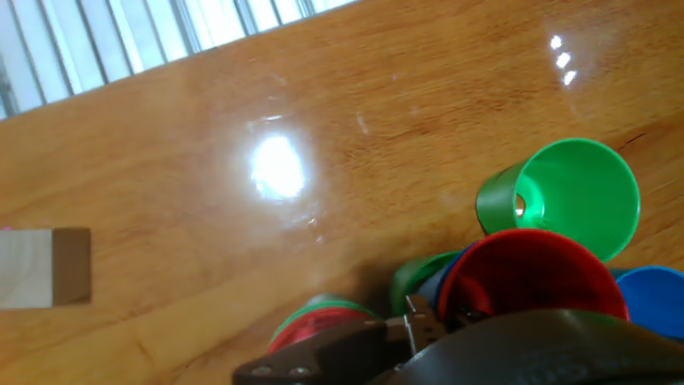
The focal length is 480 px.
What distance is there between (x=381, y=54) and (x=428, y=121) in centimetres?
6.3

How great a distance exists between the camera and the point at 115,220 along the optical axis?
35.2 centimetres

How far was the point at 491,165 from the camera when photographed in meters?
0.375

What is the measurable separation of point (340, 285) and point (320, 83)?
15.3cm

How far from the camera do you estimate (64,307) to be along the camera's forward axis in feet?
1.135

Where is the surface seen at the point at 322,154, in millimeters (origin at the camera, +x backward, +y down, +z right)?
(-365, -30, -20)

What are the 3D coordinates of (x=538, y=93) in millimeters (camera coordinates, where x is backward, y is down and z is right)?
(-379, -79, 148)

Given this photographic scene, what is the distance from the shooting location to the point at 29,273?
0.296 metres

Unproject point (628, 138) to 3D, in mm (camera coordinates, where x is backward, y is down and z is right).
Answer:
(-383, -44, 221)

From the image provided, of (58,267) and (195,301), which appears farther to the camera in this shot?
(195,301)

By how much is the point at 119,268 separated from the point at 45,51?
0.169 meters

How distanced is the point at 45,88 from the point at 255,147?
0.521ft

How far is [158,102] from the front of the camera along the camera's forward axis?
35.9cm

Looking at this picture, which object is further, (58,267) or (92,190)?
(92,190)

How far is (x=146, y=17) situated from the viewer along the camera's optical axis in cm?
36.3

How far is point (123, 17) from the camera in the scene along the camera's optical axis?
362 mm

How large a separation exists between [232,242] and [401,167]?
0.455 ft

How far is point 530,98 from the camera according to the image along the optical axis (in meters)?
0.379

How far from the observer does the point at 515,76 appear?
379 mm

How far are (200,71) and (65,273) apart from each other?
0.167 meters
